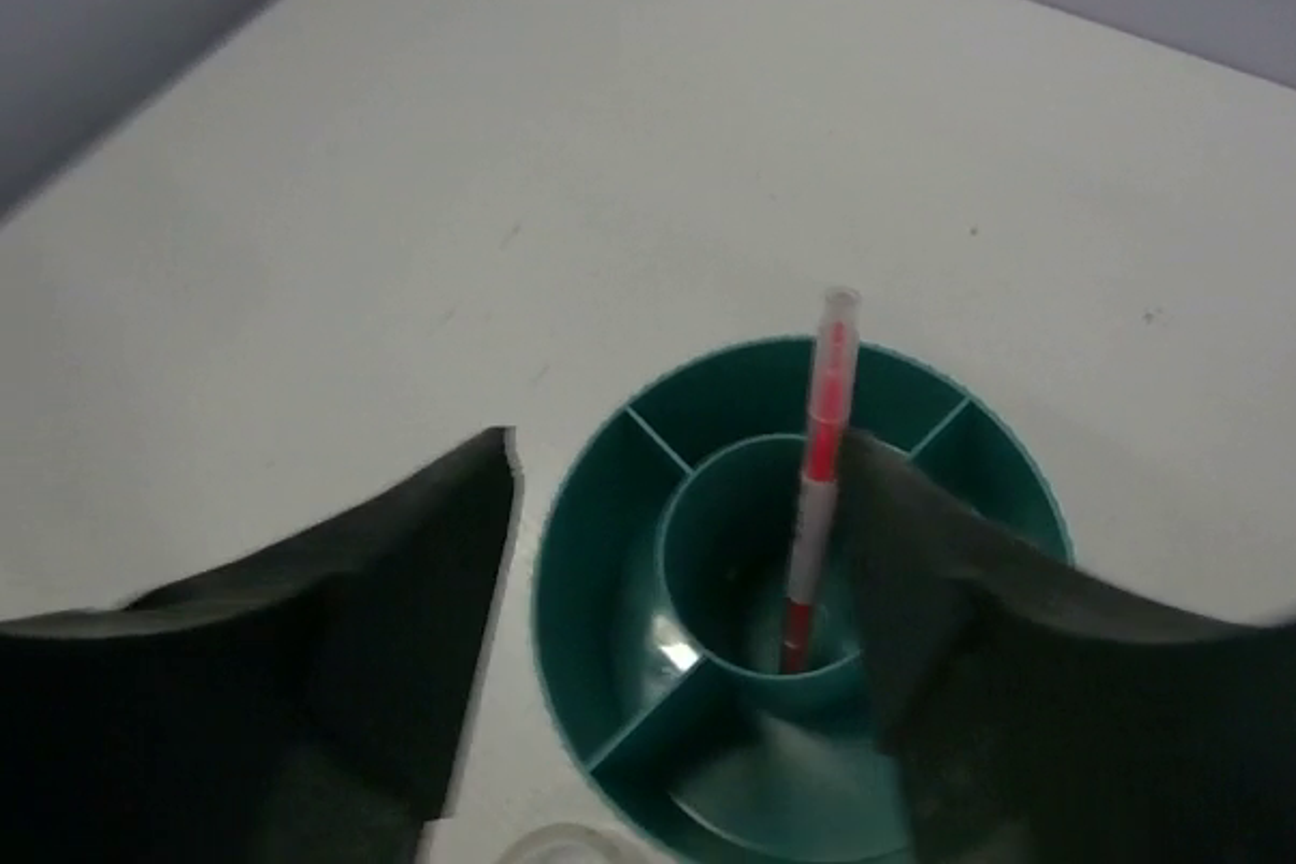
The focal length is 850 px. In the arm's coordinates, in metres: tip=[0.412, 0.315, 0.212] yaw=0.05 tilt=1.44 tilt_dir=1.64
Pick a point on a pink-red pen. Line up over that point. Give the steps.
Pink-red pen: at (815, 478)
Going straight down, the gripper lands at: (790, 668)
Gap right in the picture ≈ 0.020 m
Gap up in the picture ≈ 0.021 m
Picture right, in the arm's axes = (cos(yaw), sin(yaw)) = (cos(0.05), sin(0.05)) = (0.999, 0.050)
Picture up, in the arm's axes = (-sin(yaw), cos(yaw)) = (-0.050, 0.999)
Move = gap right × picture right + gap up × picture up = 0.020 × (0.999, 0.050) + 0.021 × (-0.050, 0.999) = (0.019, 0.022) m
Target = tip + move = (0.412, 0.315) + (0.019, 0.022) = (0.431, 0.337) m
Distance to move = √(0.019² + 0.022²) = 0.029 m
Lined up to begin with (within 0.02 m)? 0.029 ≥ 0.02, so no
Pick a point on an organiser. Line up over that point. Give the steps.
Organiser: at (609, 542)
Going straight down, the gripper lands at: (790, 668)
Gap right in the picture ≈ -0.052 m
Gap up in the picture ≈ 0.030 m
Picture right, in the arm's axes = (cos(yaw), sin(yaw)) = (cos(0.05), sin(0.05)) = (0.999, 0.050)
Picture up, in the arm's axes = (-sin(yaw), cos(yaw)) = (-0.050, 0.999)
Move = gap right × picture right + gap up × picture up = -0.052 × (0.999, 0.050) + 0.030 × (-0.050, 0.999) = (-0.053, 0.027) m
Target = tip + move = (0.412, 0.315) + (-0.053, 0.027) = (0.359, 0.342) m
Distance to move = √((-0.053)² + 0.027²) = 0.059 m
Lined up to begin with (within 0.02 m)? 0.059 ≥ 0.02, so no
